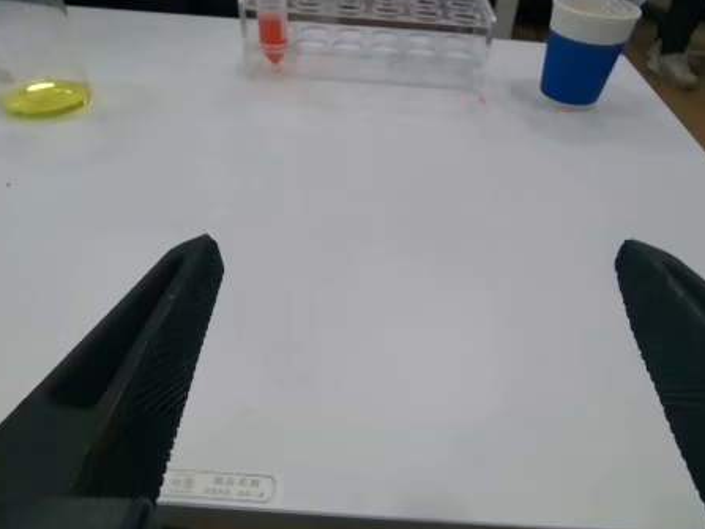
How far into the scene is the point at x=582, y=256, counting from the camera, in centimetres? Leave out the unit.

34

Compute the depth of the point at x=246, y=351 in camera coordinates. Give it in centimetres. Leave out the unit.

27

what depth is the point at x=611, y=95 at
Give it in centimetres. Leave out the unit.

53

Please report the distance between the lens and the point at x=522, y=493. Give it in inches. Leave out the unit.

9

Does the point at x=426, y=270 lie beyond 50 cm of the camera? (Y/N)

N

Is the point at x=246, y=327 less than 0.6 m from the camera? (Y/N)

Y

